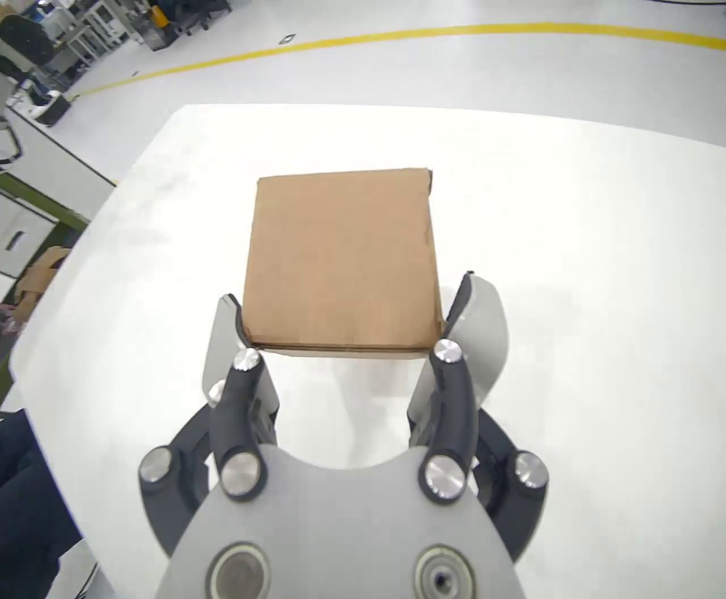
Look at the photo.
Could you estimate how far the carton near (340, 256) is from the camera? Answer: About 10.5 cm
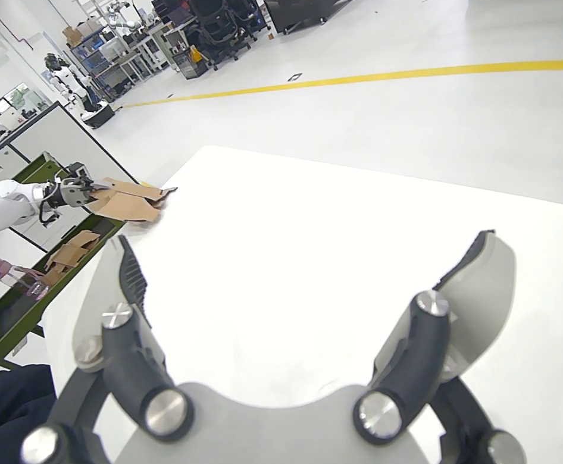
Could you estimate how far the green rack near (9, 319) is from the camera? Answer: About 89.6 cm
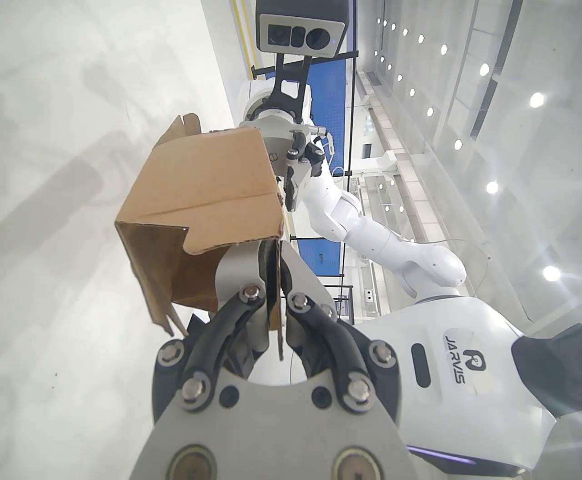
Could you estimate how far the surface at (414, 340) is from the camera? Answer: About 38.4 cm
